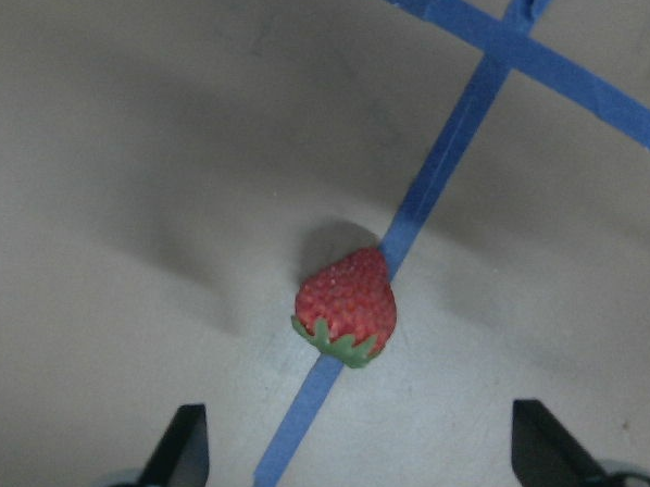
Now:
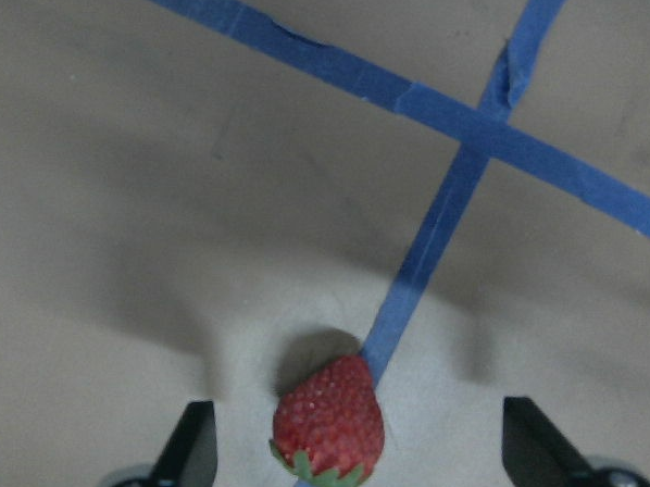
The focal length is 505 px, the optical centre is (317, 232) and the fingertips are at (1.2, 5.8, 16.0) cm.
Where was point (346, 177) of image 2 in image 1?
[374, 80]
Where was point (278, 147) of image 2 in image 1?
[314, 47]
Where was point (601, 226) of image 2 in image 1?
[613, 143]
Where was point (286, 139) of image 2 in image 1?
[321, 40]
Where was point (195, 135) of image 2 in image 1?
[237, 32]
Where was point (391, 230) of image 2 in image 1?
[413, 134]
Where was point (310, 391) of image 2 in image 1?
[331, 272]
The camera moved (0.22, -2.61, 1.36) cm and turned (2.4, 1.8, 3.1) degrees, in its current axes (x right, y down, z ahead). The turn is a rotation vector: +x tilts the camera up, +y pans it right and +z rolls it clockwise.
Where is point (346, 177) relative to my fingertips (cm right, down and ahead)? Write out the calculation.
Same point in image 1: (374, 80)
Lens distortion: small
Without the rotation = (374, 80) rotated by (-2.4, -1.8, -3.1) degrees = (350, 101)
Shift in y = 101 − 177 = -76 px
Pixels from centre = 101 − 232 = -131 px
Depth = (focal length × move down − pixels from centre × move ahead) ÷ shift = (505 × (-2.61) − (-131) × 1.36) ÷ (-76) = (-1318.05 − (-178.16)) ÷ (-76) = -1139.89 ÷ (-76) = 15.0 cm
Right of the camera = (x − centre x) × depth ÷ focal length = (346 − 317) × 15.0 ÷ 505 = 0.9 cm
Down from the camera = (y − centre y) × depth ÷ focal length = (177 − 232) × 15.0 ÷ 505 = -1.6 cm
From the fingertips = (right, down, depth) − fingertips = (0.9, -1.6, 15.0) − (1.2, 5.8, 16.0) = (-0.3, -7.4, -1.0) cm
Between the fingers? no
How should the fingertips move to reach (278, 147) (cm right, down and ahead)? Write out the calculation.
Same point in image 1: (314, 47)
Lens distortion: small
Without the rotation = (314, 47) rotated by (-2.4, -1.8, -3.1) degrees = (289, 71)
Shift in y = 71 − 147 = -76 px
Pixels from centre = 71 − 232 = -161 px
Depth = (focal length × move down − pixels from centre × move ahead) ÷ shift = (505 × (-2.61) − (-161) × 1.36) ÷ (-76) = (-1318.05 − (-218.96)) ÷ (-76) = -1099.09 ÷ (-76) = 14.5 cm
Right of the camera = (x − centre x) × depth ÷ focal length = (278 − 317) × 14.5 ÷ 505 = -1.1 cm
Down from the camera = (y − centre y) × depth ÷ focal length = (147 − 232) × 14.5 ÷ 505 = -2.4 cm
From the fingertips = (right, down, depth) − fingertips = (-1.1, -2.4, 14.5) − (1.2, 5.8, 16.0) = (-2.3, -8.2, -1.5) cm
Between the fingers? no
